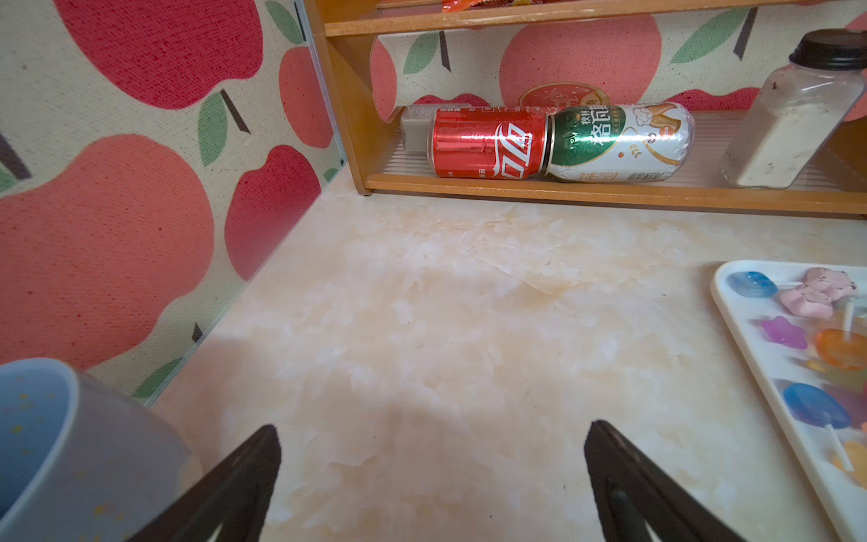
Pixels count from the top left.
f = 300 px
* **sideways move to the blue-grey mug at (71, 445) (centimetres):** left by 12.6
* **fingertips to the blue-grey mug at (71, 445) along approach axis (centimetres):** 0.6
